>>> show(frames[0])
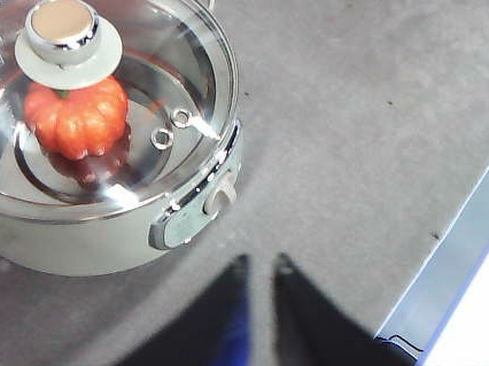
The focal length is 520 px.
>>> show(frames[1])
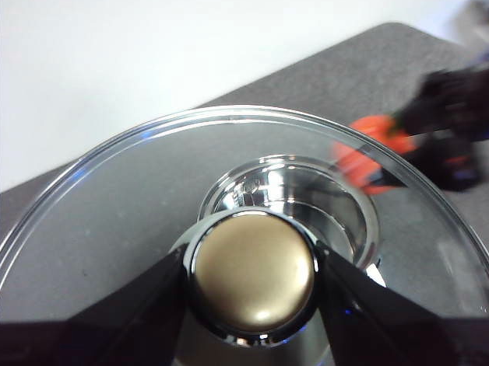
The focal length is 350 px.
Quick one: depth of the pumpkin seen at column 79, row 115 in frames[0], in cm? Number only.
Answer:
41
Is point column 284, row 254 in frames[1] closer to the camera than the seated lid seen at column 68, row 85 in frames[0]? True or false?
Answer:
true
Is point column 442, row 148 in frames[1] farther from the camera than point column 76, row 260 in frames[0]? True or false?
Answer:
false
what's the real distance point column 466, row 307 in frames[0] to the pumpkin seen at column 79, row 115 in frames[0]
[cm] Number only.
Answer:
39
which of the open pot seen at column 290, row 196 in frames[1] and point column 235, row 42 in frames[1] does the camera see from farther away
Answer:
point column 235, row 42 in frames[1]
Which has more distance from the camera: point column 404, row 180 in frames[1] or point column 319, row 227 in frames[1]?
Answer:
point column 319, row 227 in frames[1]
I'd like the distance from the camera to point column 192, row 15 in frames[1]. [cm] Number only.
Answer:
73
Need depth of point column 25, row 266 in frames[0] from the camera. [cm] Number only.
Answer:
43
